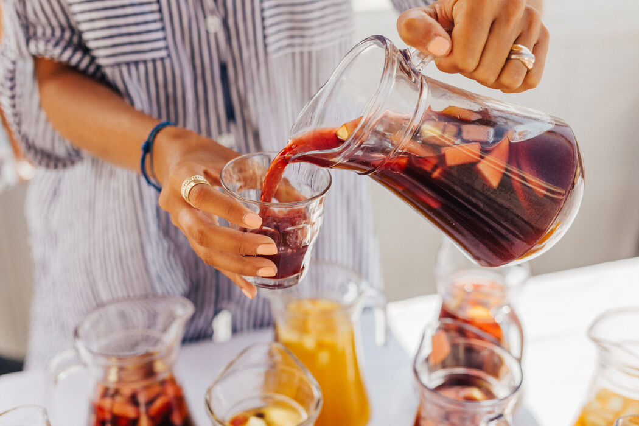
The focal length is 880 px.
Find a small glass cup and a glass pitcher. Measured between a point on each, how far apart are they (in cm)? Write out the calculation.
Small glass cup: pixel (281, 212), depth ≈ 57.2 cm
Glass pitcher: pixel (445, 153), depth ≈ 56.9 cm
Offset across the image ≈ 11.3 cm
Depth offset = 57.2 − 56.9 = 0.3 cm
Total distance = √(offset across the image² + depth offset²) = √(11.3² + 0.3²) = 11.3 cm
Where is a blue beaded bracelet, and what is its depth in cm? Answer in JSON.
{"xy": [148, 152], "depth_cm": 74.8}
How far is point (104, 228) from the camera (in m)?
0.940
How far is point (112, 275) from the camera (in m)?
0.952
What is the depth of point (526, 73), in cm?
63.4
